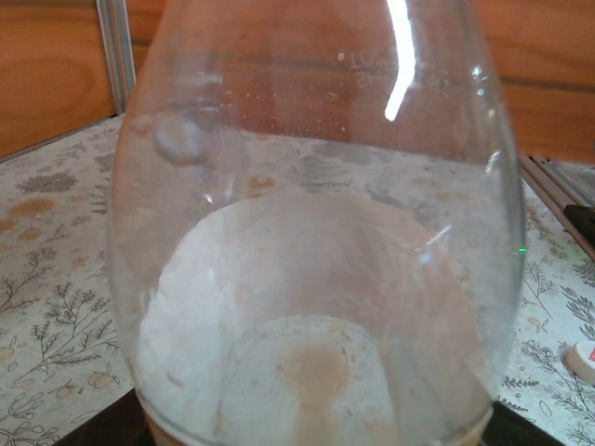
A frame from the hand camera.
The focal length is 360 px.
[request] From the camera's point of view, how much farther is the surface at (527, 42) than the surface at (550, 231)? I need it in mm. Roughly is fine. Answer in a sentence.
[reply] Depth difference is 143 mm.
[request] Please estimate how far the surface at (17, 375) lies from the surface at (523, 348). I need it in mm. Roughly is fine. Tell me briefly.
[reply] Approximately 337 mm.
[request] What's the distance from my viewpoint to the surface at (17, 375)? I need it in mm. Roughly is fine. Tell me briefly.
[reply] 214 mm.
[request] Report the depth value at the surface at (523, 348). I need it in mm. Roughly is fine. Tell me briefly.
[reply] Roughly 264 mm.
[request] Has the surface at (97, 203) got more than 180 mm of space between it and the camera?
[reply] Yes
